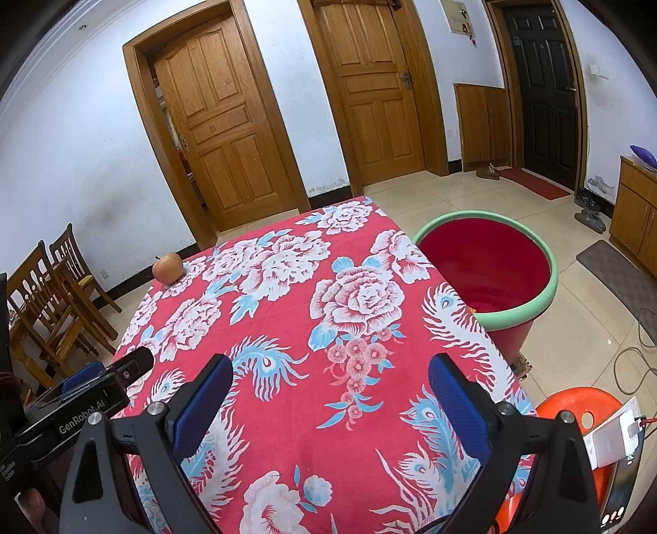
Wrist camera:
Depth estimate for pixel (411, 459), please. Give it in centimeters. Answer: 14.8 centimeters
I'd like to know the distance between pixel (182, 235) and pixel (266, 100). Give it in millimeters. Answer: 1249 millimeters
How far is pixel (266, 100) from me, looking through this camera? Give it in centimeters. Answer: 137.0 centimeters
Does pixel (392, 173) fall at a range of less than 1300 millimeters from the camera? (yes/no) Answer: no
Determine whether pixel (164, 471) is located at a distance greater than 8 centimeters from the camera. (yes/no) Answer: no
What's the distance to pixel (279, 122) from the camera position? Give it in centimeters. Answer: 149.6 centimeters
